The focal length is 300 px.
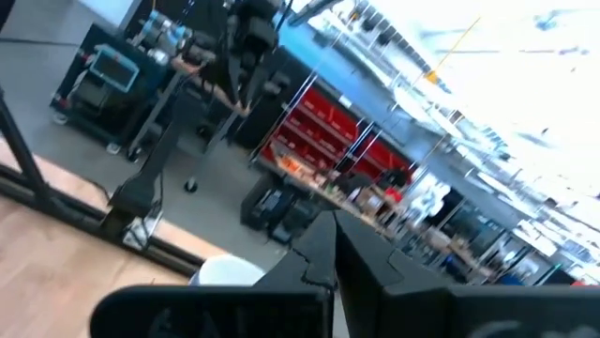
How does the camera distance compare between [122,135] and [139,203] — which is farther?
[122,135]

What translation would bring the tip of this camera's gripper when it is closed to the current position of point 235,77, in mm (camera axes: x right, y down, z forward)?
(-113, -168, 372)

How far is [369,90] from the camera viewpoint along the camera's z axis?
4815 mm

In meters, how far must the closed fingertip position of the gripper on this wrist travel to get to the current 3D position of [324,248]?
0.034

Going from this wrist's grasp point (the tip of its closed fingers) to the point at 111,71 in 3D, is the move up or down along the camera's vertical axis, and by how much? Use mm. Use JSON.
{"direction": "up", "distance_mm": 790}

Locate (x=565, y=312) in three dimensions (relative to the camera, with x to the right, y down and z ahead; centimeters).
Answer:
(3.1, 1.6, 3.6)

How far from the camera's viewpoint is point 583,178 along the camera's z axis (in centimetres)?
423.3

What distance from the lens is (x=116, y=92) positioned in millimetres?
2482

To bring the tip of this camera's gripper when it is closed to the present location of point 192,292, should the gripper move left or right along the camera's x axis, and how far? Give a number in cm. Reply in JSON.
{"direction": "left", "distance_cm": 2.3}

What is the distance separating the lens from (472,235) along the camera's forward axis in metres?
5.647

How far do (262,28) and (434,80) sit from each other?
4364 mm

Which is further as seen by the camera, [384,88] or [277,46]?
[384,88]

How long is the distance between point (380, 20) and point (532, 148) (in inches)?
114.87

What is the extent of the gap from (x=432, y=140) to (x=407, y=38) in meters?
1.815

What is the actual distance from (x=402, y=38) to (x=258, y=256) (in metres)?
3.392

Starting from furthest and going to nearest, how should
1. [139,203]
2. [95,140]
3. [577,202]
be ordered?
[577,202] > [95,140] > [139,203]

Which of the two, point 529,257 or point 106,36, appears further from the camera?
point 529,257

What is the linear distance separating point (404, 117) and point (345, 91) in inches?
42.25

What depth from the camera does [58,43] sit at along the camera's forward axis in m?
3.828

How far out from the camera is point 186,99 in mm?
699

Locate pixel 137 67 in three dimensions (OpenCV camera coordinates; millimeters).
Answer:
(-1268, -818, 2357)

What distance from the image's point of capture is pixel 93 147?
250.6cm

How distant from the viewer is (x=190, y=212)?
272.1 cm

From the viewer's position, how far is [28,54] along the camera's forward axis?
3.150 metres

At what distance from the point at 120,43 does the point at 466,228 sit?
5877 mm

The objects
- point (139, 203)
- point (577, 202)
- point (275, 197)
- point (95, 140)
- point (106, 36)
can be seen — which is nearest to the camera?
point (139, 203)

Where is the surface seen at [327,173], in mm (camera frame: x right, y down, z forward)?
(323, 8, 3637)
